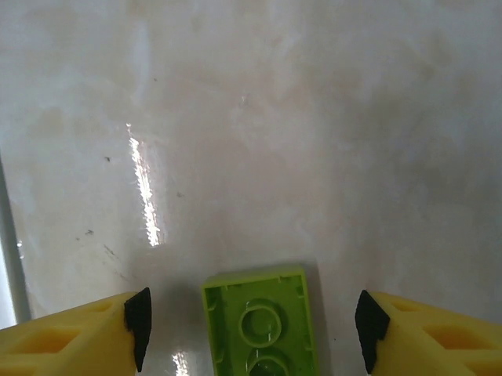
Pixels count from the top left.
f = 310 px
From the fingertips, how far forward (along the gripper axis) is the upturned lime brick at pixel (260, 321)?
0.6 centimetres
